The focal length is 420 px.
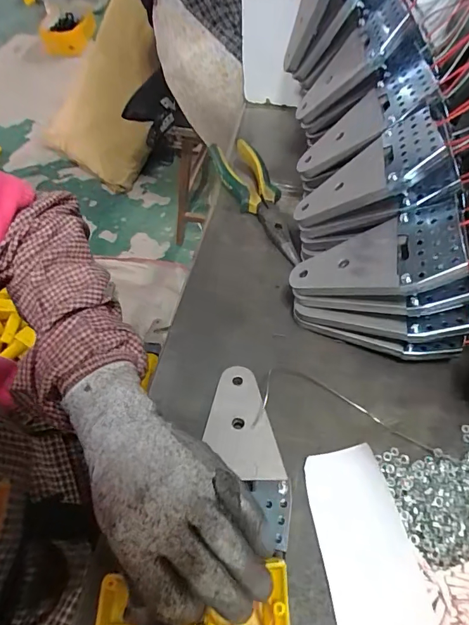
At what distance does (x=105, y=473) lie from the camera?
26.4 centimetres

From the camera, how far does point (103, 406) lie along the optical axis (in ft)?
0.965

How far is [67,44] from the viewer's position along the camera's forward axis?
224.7cm

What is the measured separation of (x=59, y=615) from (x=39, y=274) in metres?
0.303

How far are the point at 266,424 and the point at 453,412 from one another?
0.155 metres

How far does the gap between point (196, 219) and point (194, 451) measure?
119.6cm

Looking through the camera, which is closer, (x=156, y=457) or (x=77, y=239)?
(x=156, y=457)

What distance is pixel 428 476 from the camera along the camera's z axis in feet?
1.015

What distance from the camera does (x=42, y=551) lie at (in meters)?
0.381

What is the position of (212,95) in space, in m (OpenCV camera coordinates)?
(-0.052, -0.519, 1.006)

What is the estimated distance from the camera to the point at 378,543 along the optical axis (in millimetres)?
288

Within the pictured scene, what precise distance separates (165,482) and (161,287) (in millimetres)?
1179

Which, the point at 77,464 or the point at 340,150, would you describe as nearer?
the point at 340,150

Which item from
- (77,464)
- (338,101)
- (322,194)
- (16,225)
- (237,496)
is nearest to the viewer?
(237,496)

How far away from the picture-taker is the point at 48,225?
34.5 cm

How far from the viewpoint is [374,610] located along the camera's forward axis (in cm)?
27.1

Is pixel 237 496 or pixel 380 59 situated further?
pixel 380 59

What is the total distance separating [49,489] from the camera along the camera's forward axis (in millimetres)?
421

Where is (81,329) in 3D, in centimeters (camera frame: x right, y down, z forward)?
(-11.2, 1.3, 30.7)

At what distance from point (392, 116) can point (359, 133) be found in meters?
0.041

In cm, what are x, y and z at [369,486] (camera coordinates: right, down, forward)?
(9.7, 12.5, 30.2)

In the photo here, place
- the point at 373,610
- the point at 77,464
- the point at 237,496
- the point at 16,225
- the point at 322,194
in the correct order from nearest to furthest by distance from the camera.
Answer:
the point at 237,496
the point at 373,610
the point at 16,225
the point at 322,194
the point at 77,464

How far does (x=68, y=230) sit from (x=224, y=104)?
79.0cm
